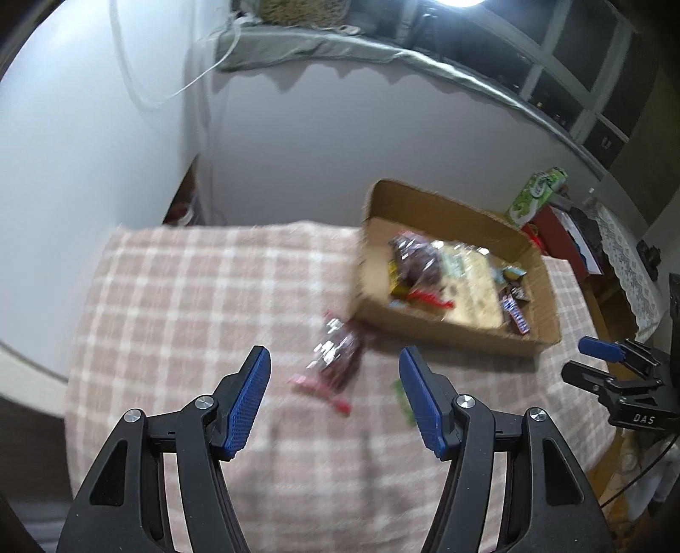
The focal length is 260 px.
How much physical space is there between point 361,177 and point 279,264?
1.808 ft

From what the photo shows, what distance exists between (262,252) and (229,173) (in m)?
0.521

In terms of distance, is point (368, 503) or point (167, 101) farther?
point (167, 101)

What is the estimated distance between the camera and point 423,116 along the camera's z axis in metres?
0.553

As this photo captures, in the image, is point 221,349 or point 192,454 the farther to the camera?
point 221,349

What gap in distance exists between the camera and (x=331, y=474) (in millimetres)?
172

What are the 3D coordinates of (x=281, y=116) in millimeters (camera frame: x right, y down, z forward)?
(-131, -404, 535)

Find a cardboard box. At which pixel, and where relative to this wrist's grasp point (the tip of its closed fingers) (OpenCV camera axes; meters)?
(378, 212), offset (0.054, -0.124, 0.191)

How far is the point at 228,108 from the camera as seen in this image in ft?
1.606

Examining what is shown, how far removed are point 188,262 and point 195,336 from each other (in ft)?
0.282

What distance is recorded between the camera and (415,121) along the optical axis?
0.565 metres

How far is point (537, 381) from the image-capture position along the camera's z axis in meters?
0.248

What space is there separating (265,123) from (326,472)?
0.683 metres

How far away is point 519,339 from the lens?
20.3cm

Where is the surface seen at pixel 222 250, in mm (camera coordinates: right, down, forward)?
(-124, -36, 267)

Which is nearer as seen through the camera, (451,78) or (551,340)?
(551,340)

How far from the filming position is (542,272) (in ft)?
0.894

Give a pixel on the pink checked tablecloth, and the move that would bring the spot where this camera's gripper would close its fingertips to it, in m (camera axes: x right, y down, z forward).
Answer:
[191, 297], offset (-0.143, -0.020, 0.102)

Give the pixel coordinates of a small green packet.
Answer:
(404, 400)

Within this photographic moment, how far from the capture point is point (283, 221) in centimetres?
84.5
